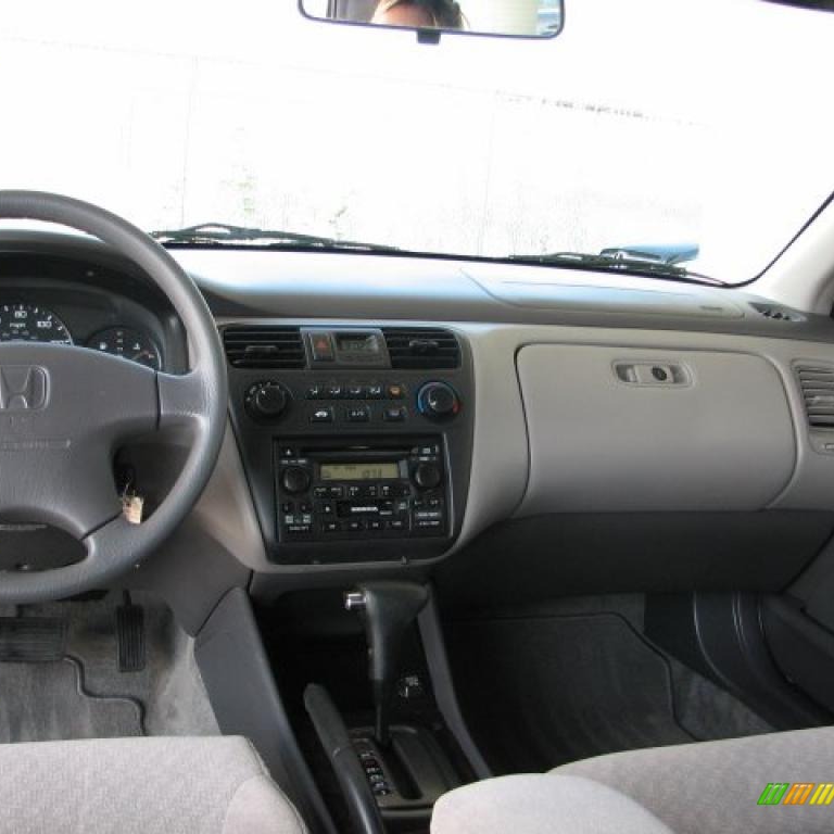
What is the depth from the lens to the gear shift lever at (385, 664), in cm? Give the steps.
Opposite edges: (424, 584), (379, 742)
Real size across the line of sight ≈ 32.5 cm
Size in the image = √((424 − 379)² + (742 − 584)²) = 164 px
Focal length ≈ 1060 px
Depth = focal length × real size ÷ size in the image = 1060 × 32.5 ÷ 164 = 210.1 cm
